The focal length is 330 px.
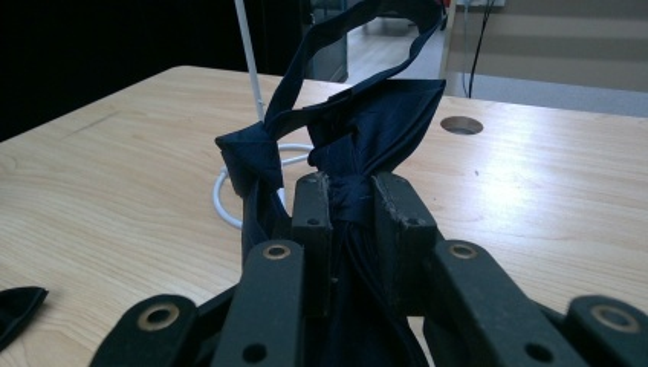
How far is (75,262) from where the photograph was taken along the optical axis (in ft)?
0.87

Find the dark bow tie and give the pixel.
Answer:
(367,121)

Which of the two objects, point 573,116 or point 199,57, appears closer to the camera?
point 573,116

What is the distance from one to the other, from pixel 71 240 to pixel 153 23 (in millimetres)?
1286

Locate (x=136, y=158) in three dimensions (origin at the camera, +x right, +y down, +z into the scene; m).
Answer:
(-0.219, -0.029, 0.388)

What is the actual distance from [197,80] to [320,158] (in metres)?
0.55

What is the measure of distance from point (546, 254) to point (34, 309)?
1.197 feet

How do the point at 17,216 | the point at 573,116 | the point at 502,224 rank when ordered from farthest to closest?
the point at 573,116 > the point at 17,216 > the point at 502,224

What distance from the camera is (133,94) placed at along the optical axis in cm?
55.5

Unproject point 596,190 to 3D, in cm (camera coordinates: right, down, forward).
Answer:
(25.0, 0.7, 30.1)

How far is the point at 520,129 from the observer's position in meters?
0.39

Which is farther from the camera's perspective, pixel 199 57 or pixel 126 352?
pixel 199 57

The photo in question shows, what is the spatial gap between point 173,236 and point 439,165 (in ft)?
0.86

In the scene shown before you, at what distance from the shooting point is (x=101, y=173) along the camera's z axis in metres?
0.37

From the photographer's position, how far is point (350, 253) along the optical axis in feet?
0.29

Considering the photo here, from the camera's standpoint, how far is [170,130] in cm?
43.9

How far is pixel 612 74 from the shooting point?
124.7 cm

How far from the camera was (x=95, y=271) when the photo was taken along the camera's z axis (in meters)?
0.26
